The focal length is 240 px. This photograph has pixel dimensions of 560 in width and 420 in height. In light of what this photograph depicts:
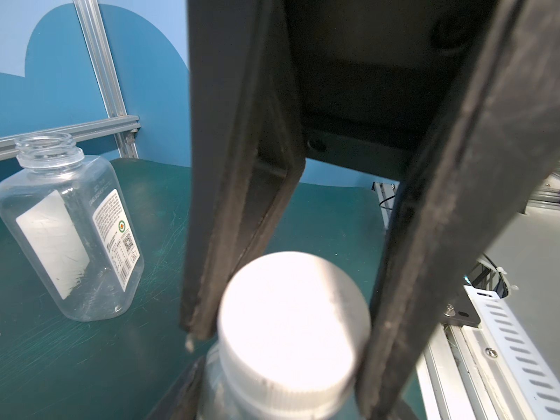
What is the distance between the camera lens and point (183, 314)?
0.067m

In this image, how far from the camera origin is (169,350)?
0.686 feet

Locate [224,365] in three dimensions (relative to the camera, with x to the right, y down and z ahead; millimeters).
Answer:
(-14, 37, 58)

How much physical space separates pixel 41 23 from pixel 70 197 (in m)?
0.547

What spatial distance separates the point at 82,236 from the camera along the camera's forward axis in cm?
19.0

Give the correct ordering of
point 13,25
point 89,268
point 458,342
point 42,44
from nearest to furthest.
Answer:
point 89,268 < point 458,342 < point 13,25 < point 42,44

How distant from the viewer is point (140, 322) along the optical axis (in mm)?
231

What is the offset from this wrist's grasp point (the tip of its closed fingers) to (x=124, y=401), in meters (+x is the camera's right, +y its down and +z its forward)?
(-0.123, 0.081, 0.083)

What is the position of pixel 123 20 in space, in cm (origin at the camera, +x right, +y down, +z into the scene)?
(-33.9, -38.3, 55.4)

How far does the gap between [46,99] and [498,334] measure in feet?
2.736

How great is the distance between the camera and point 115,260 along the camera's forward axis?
0.217 m

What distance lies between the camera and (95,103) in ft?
1.979

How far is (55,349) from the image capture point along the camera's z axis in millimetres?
205

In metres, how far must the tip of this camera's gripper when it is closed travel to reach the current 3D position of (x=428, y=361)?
0.199

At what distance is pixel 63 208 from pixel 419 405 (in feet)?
1.030

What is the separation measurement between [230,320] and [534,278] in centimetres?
45.8

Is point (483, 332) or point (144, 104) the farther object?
point (144, 104)

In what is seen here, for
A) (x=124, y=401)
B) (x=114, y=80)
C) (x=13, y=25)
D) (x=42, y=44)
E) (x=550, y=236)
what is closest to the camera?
(x=124, y=401)

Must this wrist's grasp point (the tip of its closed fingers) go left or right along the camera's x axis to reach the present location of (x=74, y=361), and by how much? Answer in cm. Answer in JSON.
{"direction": "left", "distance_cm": 18.0}

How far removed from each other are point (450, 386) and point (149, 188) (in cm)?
54.3

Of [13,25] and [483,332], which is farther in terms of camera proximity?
[13,25]

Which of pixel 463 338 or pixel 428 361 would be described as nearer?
pixel 428 361

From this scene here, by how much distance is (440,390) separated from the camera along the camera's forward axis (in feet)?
0.622

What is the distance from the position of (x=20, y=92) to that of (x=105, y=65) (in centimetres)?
17.9

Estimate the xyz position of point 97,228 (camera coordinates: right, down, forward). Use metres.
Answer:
(-0.149, 0.014, 0.195)

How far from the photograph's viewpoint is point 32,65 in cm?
48.8

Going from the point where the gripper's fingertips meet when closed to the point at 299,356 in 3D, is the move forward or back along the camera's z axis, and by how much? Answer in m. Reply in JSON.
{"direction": "back", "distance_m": 0.037}
